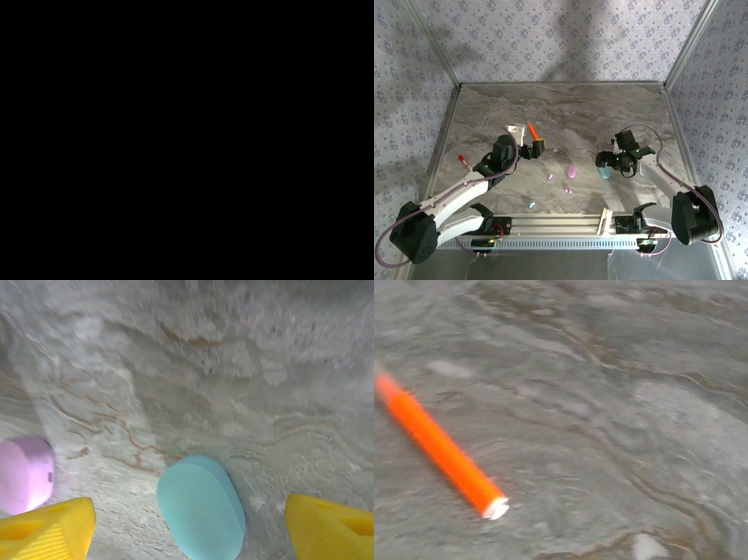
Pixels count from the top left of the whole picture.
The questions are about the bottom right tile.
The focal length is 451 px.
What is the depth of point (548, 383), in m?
0.330
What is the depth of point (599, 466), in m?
0.297
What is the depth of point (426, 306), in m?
0.349
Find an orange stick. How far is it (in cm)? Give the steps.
Location: (435, 445)
Edges: (421, 449), (442, 428)
Size in the image = sqrt((442 - 421)^2 + (449 - 428)^2) = 30 px
Actual size: about 1.8 cm
Distance from the camera = focal length * actual size / size in the image = 451 * 1.8 / 30 = 27.1 cm
